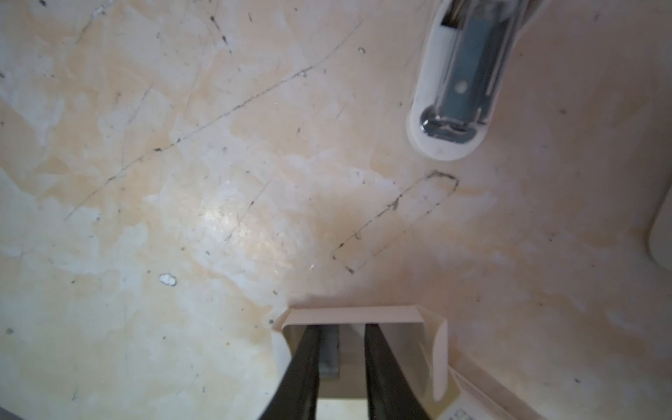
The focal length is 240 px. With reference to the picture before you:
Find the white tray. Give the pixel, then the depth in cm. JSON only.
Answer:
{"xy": [349, 314], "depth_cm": 9.6}

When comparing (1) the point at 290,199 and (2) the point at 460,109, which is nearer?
(2) the point at 460,109

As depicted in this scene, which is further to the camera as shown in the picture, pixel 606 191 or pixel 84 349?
pixel 84 349

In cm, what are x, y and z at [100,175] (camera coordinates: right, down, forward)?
(-10.1, -1.2, 9.8)

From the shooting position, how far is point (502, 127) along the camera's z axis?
88 millimetres

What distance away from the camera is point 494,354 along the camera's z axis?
10.3 centimetres

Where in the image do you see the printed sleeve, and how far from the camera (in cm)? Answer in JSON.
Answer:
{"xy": [473, 401], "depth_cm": 9.0}

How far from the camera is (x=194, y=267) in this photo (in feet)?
0.34

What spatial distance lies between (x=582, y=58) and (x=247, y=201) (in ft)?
0.44

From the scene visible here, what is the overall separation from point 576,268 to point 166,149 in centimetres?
17.3

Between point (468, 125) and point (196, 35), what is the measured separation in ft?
0.34

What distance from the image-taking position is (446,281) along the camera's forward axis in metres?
0.10

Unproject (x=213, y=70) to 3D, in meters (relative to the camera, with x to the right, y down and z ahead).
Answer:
(-0.049, -0.048, 0.090)

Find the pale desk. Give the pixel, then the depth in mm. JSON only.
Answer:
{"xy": [163, 200], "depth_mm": 99}

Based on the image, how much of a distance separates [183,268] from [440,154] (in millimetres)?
115

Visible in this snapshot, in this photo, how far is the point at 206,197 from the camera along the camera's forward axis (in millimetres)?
98

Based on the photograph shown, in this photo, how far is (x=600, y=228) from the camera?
9.2 centimetres

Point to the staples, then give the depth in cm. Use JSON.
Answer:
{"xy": [329, 351], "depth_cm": 9.2}

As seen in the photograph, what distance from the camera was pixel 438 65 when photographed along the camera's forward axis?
7.9 centimetres

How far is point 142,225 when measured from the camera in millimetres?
101
